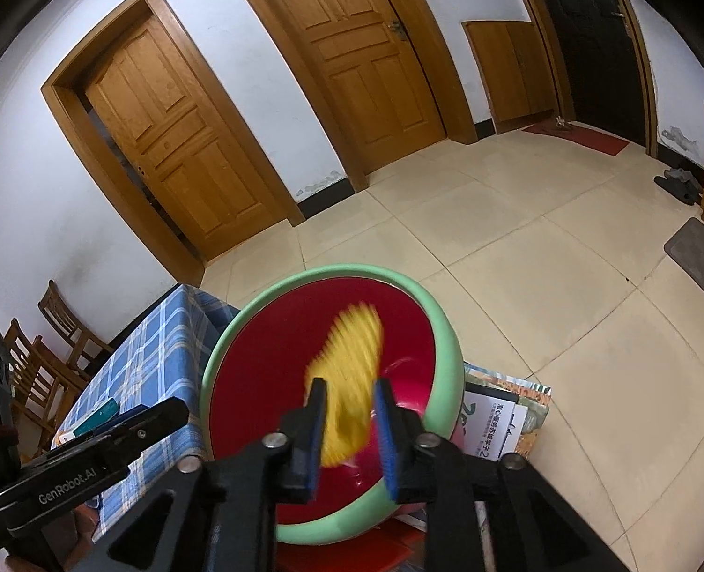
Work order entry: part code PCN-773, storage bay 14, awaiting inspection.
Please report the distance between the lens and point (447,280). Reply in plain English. I'd say 0.950 m.
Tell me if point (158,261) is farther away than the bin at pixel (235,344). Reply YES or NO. YES
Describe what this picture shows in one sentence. A gripper holds a blurry yellow object over a round red container with a green rim, in a tiled room with wooden doors and a table covered in a blue checked cloth.
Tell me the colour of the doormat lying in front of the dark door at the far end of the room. The doormat is red.
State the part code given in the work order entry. The part code is PCN-773.
